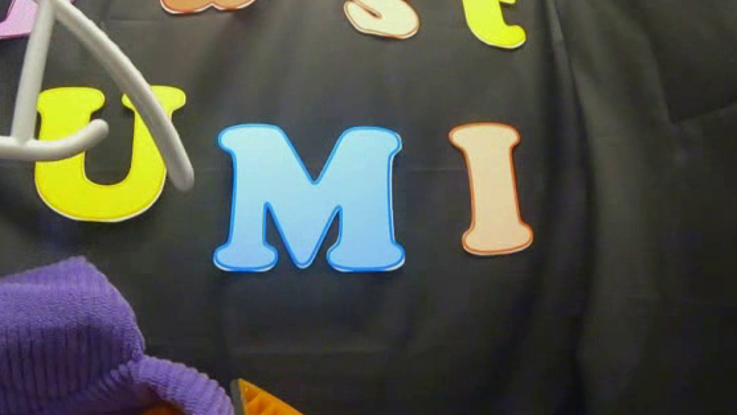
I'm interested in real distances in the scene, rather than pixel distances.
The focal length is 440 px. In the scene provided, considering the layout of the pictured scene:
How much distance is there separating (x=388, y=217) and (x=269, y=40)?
0.469 m

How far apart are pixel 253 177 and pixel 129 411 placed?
0.679 metres

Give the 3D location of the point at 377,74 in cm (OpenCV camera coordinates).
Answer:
(3.3, -30.8, 85.3)

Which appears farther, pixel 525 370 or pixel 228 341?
pixel 525 370

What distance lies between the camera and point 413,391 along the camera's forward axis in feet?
2.620

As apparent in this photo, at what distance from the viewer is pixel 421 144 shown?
0.852m

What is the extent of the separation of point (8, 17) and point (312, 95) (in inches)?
30.02

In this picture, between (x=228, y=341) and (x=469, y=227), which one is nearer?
(x=228, y=341)

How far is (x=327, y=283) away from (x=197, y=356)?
283mm

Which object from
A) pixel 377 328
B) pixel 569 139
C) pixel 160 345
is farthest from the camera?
pixel 569 139

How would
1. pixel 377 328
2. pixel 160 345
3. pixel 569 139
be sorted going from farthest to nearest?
pixel 569 139
pixel 377 328
pixel 160 345

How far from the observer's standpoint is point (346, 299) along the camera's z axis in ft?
2.555

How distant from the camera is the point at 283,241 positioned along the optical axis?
0.758m

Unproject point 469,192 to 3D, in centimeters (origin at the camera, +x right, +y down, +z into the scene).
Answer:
(20.9, -3.2, 86.0)

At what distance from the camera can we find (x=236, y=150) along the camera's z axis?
75.1cm

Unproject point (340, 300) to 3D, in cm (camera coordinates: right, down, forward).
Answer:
(-4.4, 19.5, 77.6)

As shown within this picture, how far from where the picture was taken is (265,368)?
0.726 metres

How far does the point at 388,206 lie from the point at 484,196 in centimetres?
21.1

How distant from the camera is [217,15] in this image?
0.779 meters

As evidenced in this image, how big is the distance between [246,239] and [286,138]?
22.9cm

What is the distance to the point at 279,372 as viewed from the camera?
733mm

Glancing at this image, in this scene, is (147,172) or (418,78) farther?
(418,78)

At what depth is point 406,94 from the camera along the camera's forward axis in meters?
0.863
